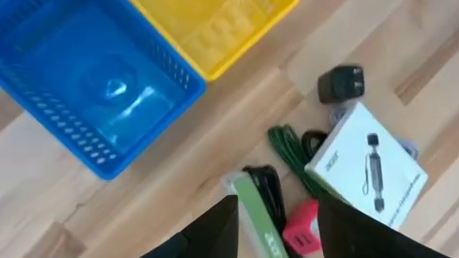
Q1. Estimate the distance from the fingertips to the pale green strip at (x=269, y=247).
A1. 5.3 in.

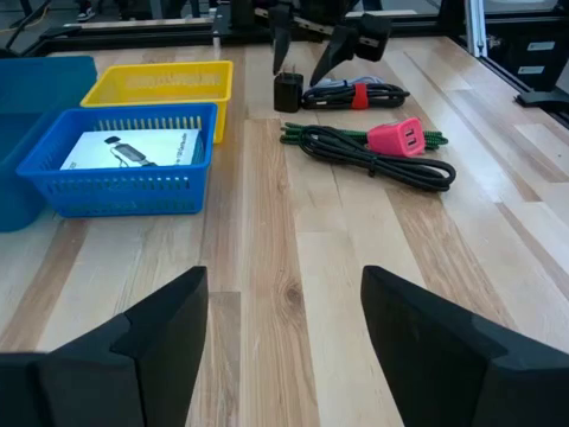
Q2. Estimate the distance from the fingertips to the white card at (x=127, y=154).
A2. 11.1 in.

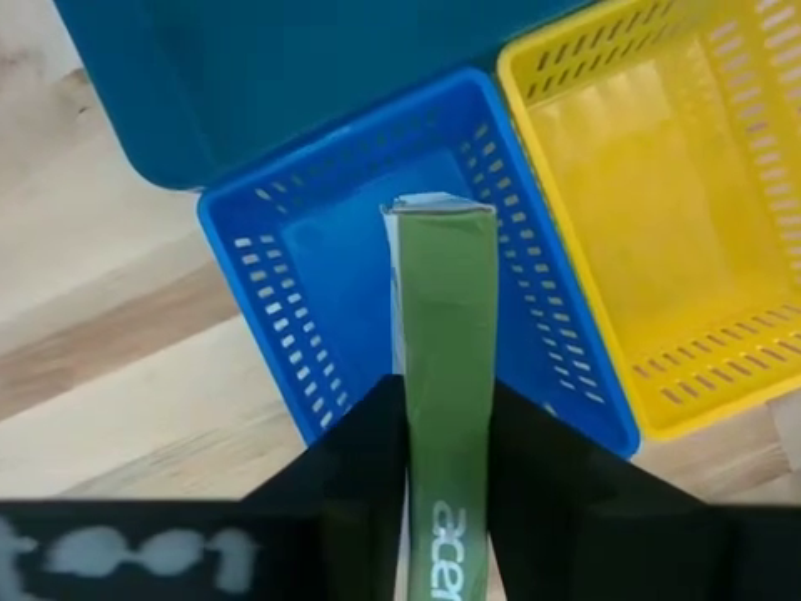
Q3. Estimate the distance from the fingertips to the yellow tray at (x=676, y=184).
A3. 7.6 in.

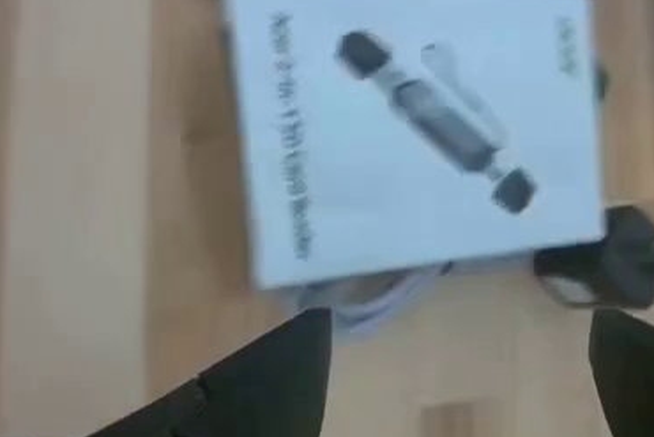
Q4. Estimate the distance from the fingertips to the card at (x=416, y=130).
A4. 3.2 in.

